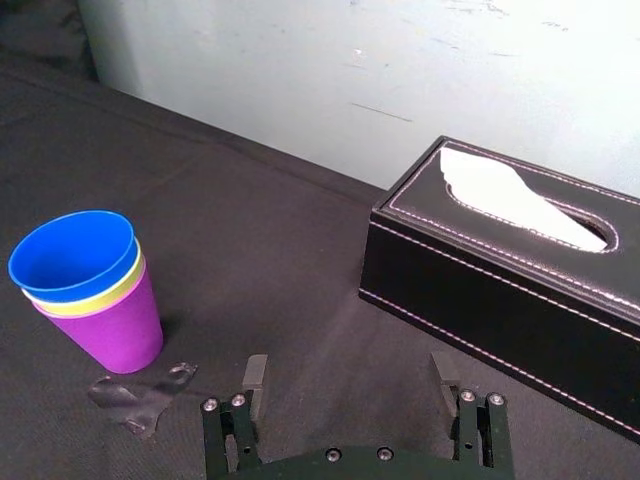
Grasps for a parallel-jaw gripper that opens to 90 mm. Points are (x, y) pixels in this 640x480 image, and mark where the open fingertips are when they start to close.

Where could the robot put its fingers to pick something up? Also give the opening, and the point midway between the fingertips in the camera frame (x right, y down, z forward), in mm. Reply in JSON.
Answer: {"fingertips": [[14, 318], [159, 248]], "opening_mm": 85, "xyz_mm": [-140, 21, 238]}

